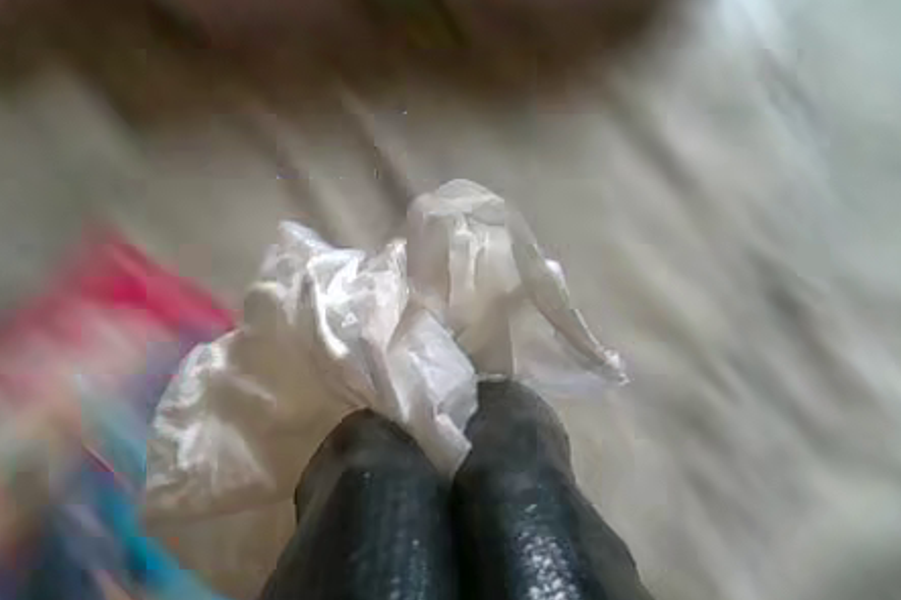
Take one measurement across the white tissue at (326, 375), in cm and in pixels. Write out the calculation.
True size ≈ 6.1 cm
Edge pixels: (146, 482), (539, 251)
Size in the image = √((539 - 146)² + (482 - 251)²) = 456 px
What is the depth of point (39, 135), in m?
0.303
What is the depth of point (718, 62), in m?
0.353
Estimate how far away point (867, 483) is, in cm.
28.4
